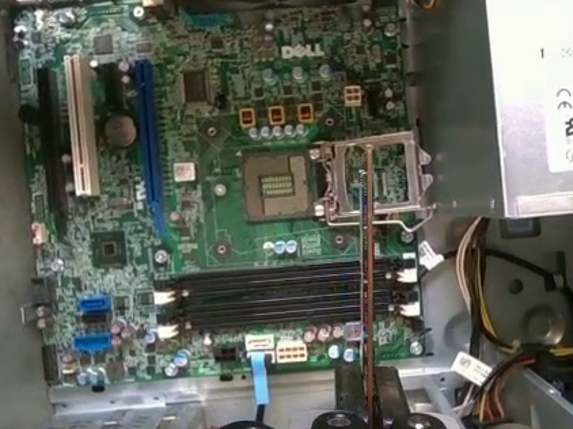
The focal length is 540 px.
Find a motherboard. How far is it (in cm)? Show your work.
Pixel: (197, 143)
Edges: (30, 196), (425, 186)
Size in pixels = √((425 - 30)² + (196 - 186)²) = 395 px
Real size ≈ 24.9 cm
Depth = focal length × real size / size in pixels = 540 × 24.9 / 395 = 34.0 cm
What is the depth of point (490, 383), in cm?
31.4
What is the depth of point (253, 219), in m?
0.338
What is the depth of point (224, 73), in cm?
34.0
